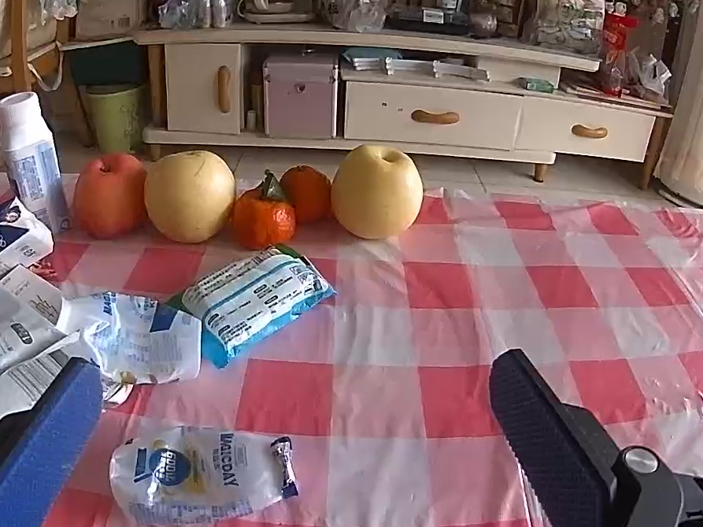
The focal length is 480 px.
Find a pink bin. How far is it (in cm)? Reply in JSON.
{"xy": [299, 80], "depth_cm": 135.9}
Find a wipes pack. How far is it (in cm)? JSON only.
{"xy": [181, 475], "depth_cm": 21.9}
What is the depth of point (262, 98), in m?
1.485
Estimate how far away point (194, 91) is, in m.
1.439
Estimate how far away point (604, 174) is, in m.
1.495
